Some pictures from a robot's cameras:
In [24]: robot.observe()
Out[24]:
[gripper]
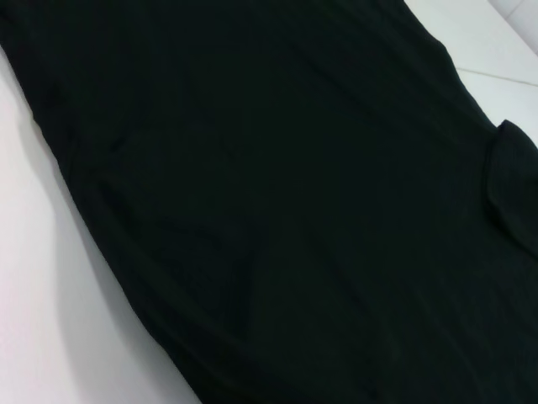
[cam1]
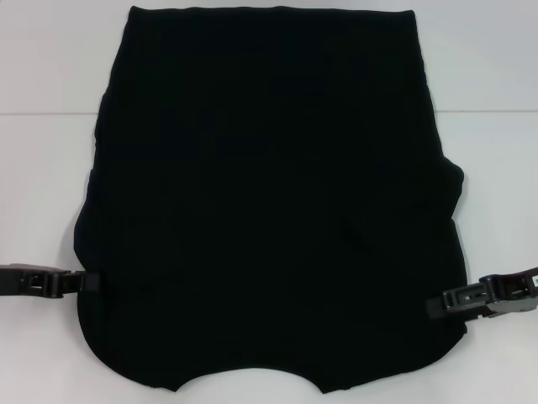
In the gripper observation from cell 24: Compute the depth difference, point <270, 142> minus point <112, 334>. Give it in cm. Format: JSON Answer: {"answer_cm": 13.4}
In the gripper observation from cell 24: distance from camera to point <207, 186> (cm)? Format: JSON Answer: {"answer_cm": 29.3}
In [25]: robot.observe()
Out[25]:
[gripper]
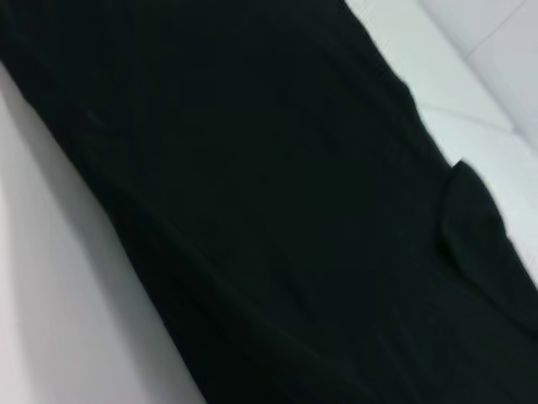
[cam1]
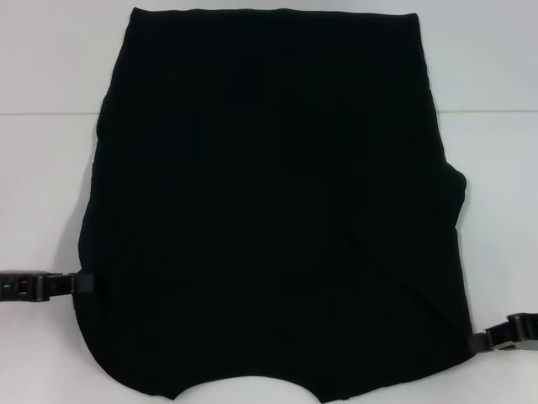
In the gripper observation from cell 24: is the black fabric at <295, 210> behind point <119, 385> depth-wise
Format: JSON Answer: {"answer": true}
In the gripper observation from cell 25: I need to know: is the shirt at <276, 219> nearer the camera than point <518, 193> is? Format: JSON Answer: {"answer": true}
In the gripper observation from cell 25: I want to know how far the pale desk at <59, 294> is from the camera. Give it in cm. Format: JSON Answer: {"answer_cm": 22.9}
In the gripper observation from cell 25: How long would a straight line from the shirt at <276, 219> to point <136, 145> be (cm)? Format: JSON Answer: {"answer_cm": 10.6}
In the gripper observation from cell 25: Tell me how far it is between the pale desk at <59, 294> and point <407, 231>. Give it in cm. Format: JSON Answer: {"answer_cm": 31.6}
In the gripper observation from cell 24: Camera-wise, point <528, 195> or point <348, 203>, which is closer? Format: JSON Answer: {"answer": "point <348, 203>"}
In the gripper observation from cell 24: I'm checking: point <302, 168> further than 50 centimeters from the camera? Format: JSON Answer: {"answer": false}
